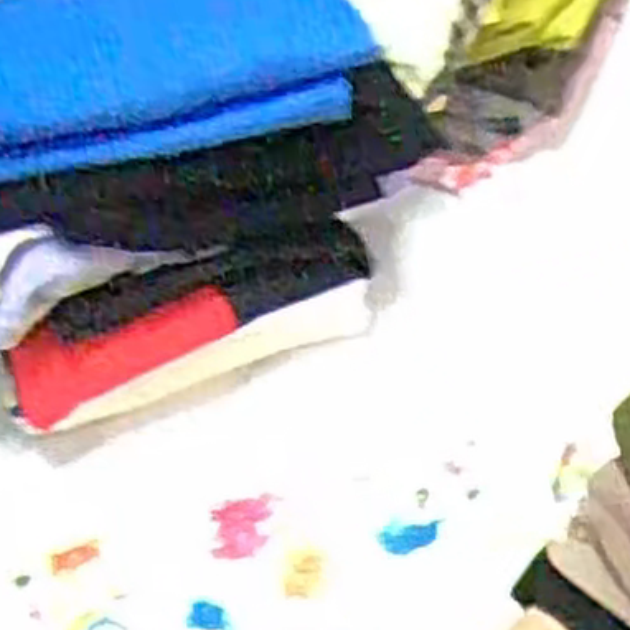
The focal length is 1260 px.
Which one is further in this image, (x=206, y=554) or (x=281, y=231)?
(x=281, y=231)

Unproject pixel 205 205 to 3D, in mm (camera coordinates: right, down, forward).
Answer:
(-59, -58, 684)

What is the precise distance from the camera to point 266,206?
0.695m

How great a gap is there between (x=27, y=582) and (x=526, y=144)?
0.488 metres

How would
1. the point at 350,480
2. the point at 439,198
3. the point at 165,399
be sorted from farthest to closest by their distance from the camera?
the point at 439,198 → the point at 165,399 → the point at 350,480

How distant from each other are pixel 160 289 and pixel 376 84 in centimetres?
16.7

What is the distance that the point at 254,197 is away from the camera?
690mm

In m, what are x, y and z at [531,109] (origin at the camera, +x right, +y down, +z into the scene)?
(0.151, -0.142, 0.889)

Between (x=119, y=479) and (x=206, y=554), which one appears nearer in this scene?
(x=206, y=554)

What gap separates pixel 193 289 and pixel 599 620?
380 mm

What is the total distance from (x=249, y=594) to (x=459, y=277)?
0.428 m

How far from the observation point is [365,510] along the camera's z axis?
63.3 cm

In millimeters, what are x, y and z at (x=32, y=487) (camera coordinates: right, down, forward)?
(-156, 95, 695)

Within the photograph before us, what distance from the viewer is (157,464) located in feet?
2.205

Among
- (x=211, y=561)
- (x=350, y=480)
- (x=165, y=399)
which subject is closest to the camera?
(x=211, y=561)

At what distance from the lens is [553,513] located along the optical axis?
644 mm

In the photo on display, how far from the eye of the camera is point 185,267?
0.697 metres

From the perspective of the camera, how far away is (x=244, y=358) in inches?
28.91

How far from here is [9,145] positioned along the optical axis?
651mm

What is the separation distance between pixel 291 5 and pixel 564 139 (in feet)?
0.907

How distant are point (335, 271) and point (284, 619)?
0.746ft

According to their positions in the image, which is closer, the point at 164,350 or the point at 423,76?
the point at 164,350

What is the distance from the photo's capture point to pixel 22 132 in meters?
0.648
